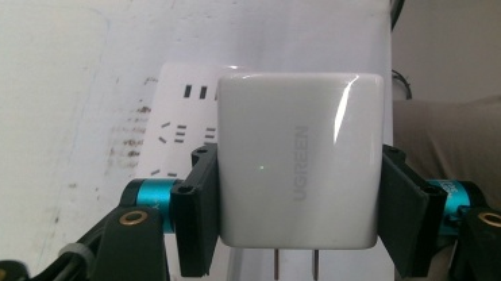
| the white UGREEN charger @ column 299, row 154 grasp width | 4.9 centimeters |
